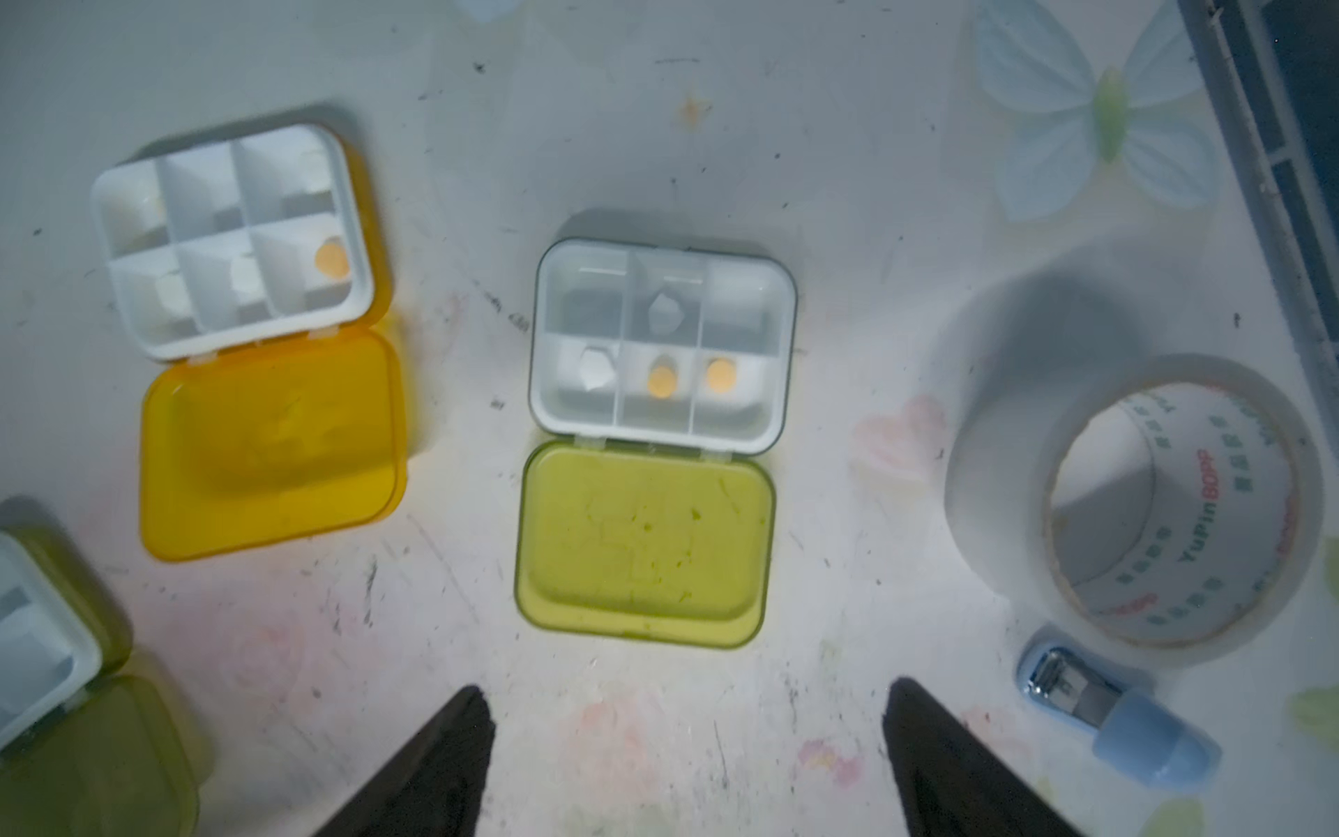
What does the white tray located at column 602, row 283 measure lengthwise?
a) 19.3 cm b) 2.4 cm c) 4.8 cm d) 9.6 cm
d
